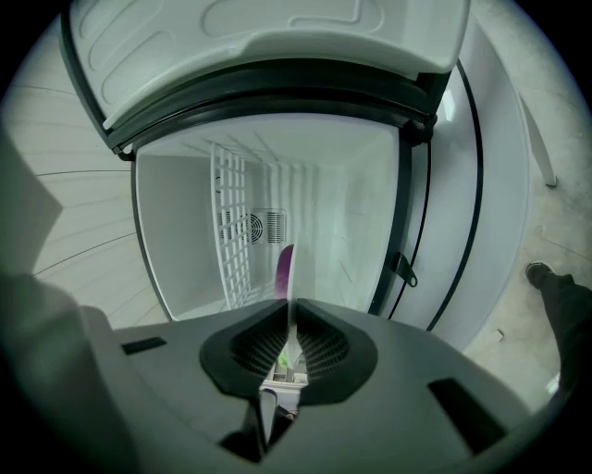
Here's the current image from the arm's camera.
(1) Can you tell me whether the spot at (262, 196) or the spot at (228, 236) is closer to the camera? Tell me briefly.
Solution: The spot at (228, 236) is closest.
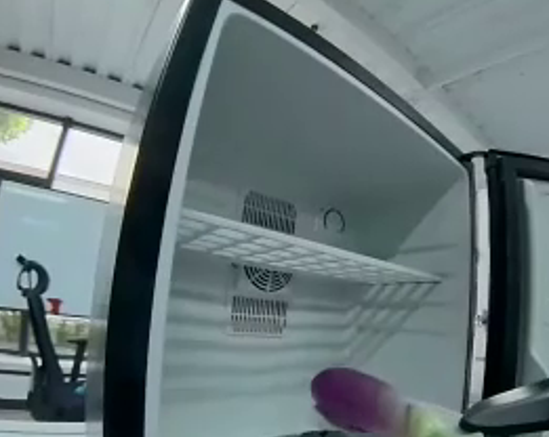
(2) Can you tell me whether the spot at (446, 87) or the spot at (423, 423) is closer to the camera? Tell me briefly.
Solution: The spot at (423, 423) is closest.
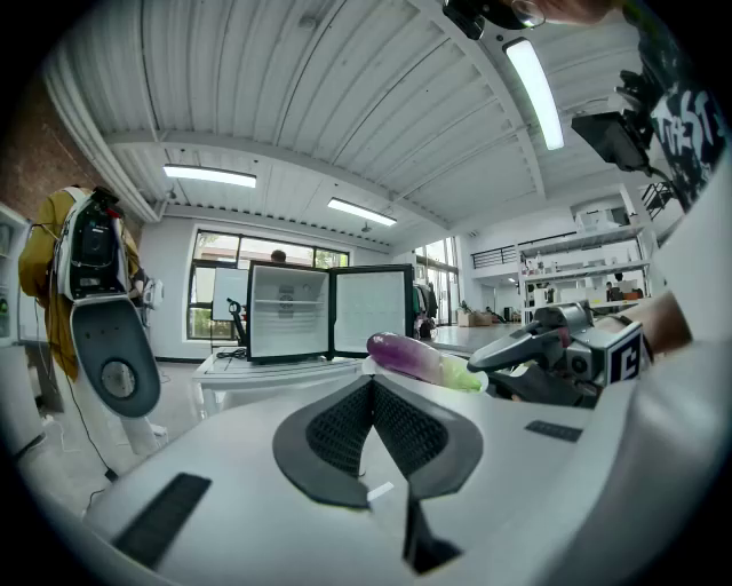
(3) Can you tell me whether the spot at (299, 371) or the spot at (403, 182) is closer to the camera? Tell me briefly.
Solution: The spot at (299, 371) is closest.
